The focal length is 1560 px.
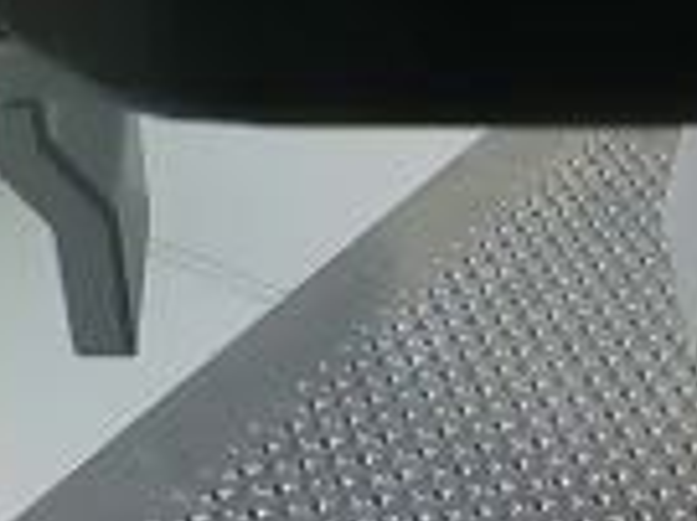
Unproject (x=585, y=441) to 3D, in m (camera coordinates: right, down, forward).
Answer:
(0.112, 0.085, 0.743)

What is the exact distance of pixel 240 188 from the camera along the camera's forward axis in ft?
6.57

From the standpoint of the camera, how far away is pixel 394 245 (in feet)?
2.86

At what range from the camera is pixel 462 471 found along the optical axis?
0.72 meters

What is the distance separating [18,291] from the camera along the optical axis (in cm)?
199.2

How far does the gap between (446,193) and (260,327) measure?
0.591 feet

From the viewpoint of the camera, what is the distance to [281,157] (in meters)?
1.95

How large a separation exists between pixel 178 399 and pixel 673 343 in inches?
10.24

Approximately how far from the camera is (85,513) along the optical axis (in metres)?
0.68

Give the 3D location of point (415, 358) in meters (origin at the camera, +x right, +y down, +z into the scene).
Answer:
(0.034, 0.049, 0.787)

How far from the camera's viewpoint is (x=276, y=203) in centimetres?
198.7

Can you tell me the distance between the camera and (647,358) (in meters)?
0.80

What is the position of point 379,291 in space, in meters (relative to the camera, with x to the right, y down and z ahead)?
(0.016, 0.016, 0.835)

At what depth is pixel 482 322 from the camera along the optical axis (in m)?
0.82
